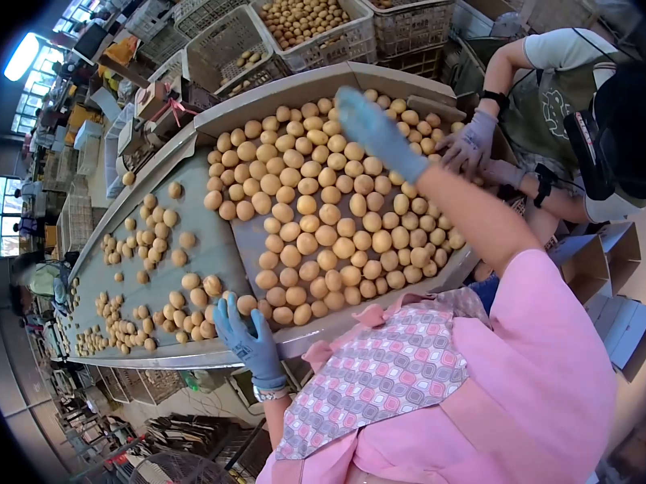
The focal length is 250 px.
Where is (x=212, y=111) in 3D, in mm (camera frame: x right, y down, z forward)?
(-268, -311, 490)

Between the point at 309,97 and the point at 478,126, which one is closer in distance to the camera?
the point at 478,126

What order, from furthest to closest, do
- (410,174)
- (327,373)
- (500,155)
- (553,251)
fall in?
(553,251) → (500,155) → (410,174) → (327,373)

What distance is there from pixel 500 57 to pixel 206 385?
184.4 cm

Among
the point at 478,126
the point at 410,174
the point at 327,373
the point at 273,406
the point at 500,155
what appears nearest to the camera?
the point at 327,373

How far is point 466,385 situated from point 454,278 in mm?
346

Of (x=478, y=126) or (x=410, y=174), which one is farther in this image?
(x=478, y=126)

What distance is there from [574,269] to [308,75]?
133.2 cm

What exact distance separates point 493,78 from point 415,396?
2.068 feet

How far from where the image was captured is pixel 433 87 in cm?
47.3

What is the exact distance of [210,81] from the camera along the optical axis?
35.23 inches

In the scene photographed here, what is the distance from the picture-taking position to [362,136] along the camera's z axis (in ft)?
1.15

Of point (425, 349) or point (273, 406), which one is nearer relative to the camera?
point (425, 349)

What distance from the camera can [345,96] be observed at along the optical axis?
14.18 inches

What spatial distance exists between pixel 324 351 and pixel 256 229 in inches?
13.30

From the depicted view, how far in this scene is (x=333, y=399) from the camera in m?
0.25

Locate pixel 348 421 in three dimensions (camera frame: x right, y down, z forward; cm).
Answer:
(2.2, 17.9, 20.0)

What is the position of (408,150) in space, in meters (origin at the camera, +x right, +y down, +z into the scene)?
(0.125, -0.138, 0.338)

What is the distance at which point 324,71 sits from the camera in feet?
1.58

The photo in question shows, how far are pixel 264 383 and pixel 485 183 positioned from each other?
68.3 centimetres

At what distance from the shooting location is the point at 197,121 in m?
0.49

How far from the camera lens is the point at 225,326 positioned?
1.403ft

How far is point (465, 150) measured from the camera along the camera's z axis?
18.75 inches
